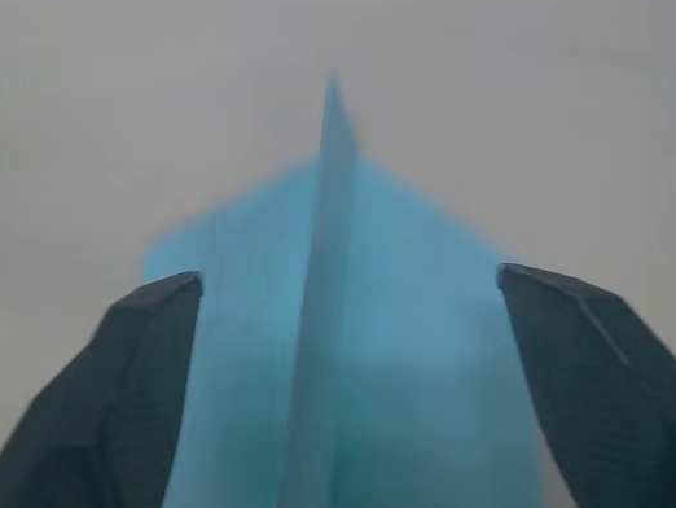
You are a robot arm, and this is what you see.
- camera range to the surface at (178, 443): 8.3 cm
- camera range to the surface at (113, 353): 6.7 cm
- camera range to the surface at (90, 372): 6.4 cm
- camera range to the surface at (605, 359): 7.0 cm
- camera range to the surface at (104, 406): 6.0 cm
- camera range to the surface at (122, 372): 6.4 cm
